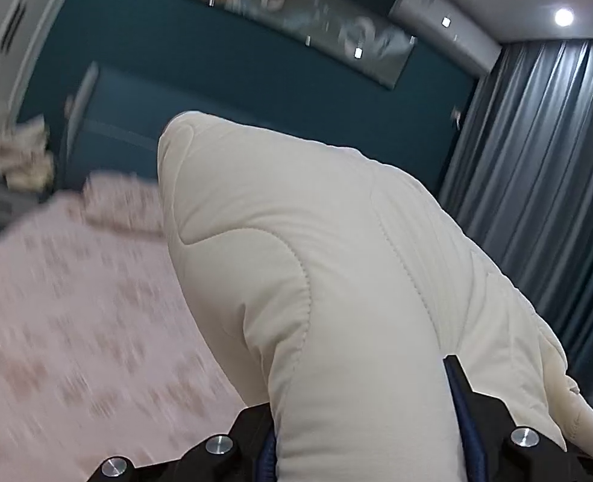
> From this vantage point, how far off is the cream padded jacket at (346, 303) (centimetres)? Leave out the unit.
10.4
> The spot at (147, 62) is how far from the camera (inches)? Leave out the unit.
66.7
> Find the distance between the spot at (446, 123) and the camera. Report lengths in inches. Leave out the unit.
93.6
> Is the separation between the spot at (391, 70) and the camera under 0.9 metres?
no
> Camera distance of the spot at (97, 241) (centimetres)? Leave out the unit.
118.7
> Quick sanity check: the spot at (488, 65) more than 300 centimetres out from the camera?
no
